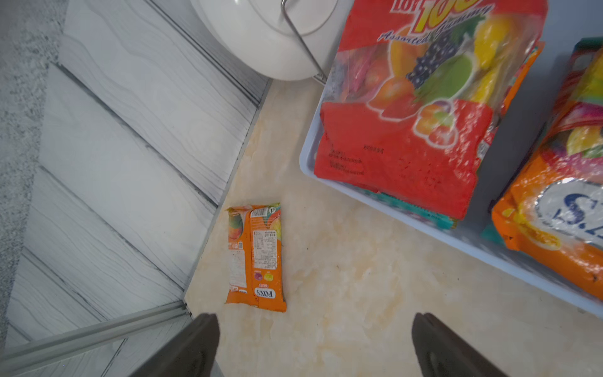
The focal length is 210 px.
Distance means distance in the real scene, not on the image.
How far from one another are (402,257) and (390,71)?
0.608ft

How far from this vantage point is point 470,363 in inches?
2.40

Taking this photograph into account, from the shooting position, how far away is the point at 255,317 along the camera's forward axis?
1.189 ft

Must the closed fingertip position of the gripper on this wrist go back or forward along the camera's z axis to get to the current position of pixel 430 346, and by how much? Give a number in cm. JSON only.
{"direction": "back", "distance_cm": 2.0}

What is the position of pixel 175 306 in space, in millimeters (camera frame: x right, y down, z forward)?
(-323, 246, 510)

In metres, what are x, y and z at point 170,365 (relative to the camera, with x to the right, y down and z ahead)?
(-0.043, 0.048, 0.065)

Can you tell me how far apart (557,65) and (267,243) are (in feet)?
1.221

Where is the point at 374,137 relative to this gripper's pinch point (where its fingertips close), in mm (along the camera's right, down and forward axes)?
(49, -92, 60)

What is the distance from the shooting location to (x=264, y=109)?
1.270ft

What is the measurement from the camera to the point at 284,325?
32.9cm

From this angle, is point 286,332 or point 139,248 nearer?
point 286,332

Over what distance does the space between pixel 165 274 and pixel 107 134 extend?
0.999 feet

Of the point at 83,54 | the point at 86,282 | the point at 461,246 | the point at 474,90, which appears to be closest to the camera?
the point at 474,90

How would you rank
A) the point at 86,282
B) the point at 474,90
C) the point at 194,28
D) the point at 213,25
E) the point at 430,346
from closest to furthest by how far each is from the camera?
the point at 430,346 → the point at 474,90 → the point at 213,25 → the point at 194,28 → the point at 86,282

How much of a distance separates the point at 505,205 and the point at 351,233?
16.0 centimetres

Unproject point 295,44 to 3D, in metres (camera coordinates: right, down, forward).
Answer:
(-0.015, -0.160, 0.233)

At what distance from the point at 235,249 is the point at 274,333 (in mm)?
143

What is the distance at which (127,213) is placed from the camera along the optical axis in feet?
1.183

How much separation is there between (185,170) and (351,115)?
34.2 cm

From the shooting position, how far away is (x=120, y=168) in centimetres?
32.4

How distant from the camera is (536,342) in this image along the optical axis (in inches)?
7.28

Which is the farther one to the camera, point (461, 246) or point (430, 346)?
point (461, 246)

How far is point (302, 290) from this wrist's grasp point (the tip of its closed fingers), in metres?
0.235

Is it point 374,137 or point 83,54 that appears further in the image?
point 83,54

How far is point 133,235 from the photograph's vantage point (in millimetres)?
385

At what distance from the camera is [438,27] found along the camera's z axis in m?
0.141

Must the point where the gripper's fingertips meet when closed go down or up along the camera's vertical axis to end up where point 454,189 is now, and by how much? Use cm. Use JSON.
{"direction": "up", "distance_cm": 5.6}
